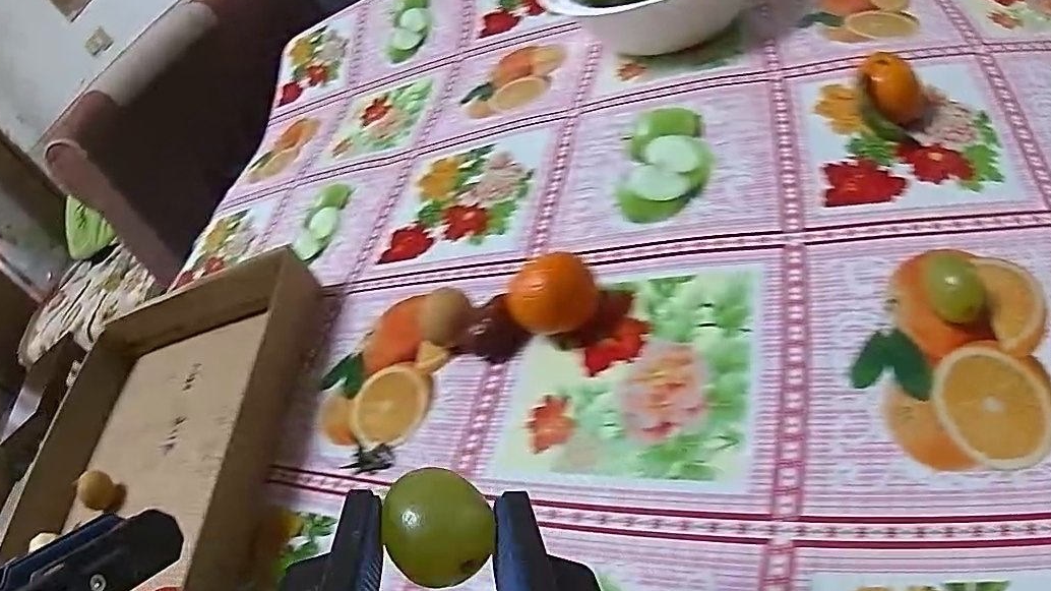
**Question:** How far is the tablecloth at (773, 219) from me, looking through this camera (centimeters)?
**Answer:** 22.9 cm.

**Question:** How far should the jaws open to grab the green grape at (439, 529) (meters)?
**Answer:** 0.024 m.

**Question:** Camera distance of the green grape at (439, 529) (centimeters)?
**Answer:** 11.2 cm.

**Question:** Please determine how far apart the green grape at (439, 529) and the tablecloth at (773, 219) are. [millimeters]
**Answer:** 202 mm.

